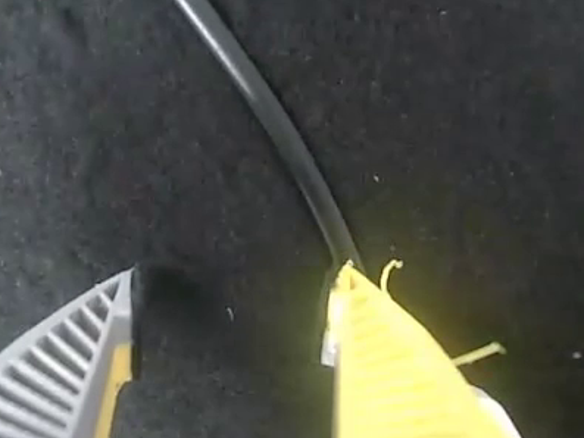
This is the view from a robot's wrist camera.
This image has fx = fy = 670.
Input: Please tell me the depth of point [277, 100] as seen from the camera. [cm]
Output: 12.3
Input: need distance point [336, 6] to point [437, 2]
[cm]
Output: 1.8
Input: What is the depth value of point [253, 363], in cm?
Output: 13.0
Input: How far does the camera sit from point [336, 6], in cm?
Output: 12.2
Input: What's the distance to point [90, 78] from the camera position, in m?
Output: 0.118
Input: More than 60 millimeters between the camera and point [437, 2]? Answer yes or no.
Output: Yes.
